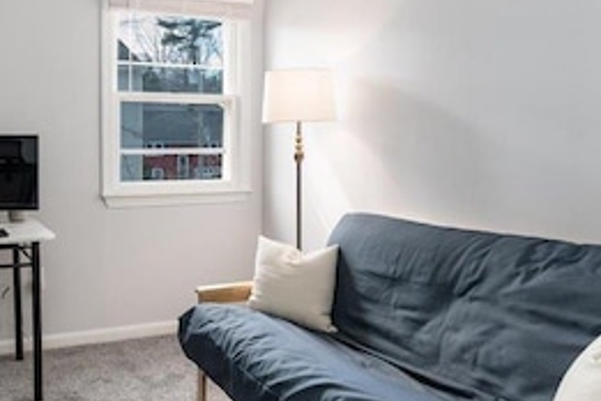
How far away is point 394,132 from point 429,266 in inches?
35.3

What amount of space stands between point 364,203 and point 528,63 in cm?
121

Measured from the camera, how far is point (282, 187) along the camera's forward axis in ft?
14.4

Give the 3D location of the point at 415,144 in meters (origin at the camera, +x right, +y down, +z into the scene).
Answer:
(0.51, -0.26, 3.30)

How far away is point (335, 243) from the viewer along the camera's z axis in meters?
3.23

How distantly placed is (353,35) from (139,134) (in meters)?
1.45

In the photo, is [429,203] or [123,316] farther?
[123,316]

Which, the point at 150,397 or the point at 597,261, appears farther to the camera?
the point at 150,397

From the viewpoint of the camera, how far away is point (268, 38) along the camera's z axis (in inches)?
177

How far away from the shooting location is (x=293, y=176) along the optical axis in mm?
4284

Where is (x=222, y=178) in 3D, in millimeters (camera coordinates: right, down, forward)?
(-497, -143, 4579)

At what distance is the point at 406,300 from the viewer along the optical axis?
8.94 feet

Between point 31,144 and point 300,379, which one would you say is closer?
point 300,379

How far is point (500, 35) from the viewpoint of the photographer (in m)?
2.81

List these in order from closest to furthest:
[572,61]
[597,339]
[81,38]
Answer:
[597,339]
[572,61]
[81,38]

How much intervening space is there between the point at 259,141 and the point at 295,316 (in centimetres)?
184

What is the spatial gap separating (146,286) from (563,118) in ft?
8.71

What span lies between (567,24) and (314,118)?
1373 mm

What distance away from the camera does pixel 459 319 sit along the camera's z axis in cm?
249

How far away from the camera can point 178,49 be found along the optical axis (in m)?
4.40

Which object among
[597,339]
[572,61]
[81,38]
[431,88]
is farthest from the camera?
[81,38]

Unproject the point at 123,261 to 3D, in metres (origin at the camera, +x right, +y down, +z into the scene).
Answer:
(-1.04, 0.35, 4.24)

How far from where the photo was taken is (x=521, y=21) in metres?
2.72
